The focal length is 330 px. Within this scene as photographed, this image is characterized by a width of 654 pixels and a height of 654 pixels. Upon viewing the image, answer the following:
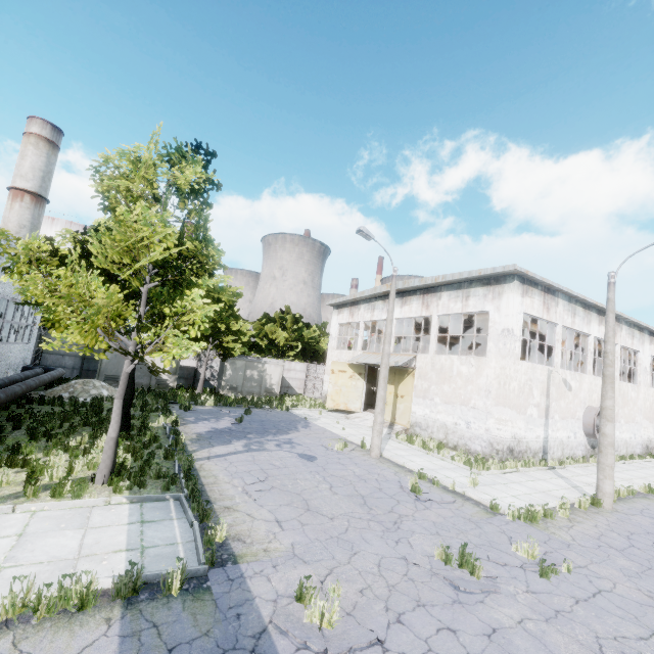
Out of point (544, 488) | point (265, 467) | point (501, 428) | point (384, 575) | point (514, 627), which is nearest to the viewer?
point (514, 627)

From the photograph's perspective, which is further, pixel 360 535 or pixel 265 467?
pixel 265 467

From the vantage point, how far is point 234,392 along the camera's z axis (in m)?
28.8

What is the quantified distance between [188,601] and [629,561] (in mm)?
10338

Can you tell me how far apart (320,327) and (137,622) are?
3682 cm

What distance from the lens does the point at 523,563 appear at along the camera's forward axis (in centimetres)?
742

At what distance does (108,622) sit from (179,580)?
0.99m

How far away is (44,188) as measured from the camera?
202ft

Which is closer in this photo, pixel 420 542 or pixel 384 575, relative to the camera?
pixel 384 575

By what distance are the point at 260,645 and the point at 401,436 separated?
15740 mm

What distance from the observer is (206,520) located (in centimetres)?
739

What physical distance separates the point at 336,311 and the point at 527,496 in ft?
74.9

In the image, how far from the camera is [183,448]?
1205 cm

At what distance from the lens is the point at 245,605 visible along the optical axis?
5105mm

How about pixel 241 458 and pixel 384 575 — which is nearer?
pixel 384 575

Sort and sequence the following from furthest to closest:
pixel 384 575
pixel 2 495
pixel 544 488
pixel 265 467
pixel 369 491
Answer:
pixel 544 488 > pixel 265 467 > pixel 369 491 > pixel 2 495 > pixel 384 575

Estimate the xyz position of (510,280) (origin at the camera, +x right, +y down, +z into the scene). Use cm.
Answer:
(977, -248, 1742)

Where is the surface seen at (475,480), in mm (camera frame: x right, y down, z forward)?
(5694, 5890, 12523)

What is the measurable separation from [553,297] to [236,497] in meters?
19.8

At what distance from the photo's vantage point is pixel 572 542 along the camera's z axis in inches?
348

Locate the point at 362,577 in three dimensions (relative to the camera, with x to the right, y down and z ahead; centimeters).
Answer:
(66, 472, 616)

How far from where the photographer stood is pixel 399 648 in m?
4.68

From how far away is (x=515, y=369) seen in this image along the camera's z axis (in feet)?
55.7
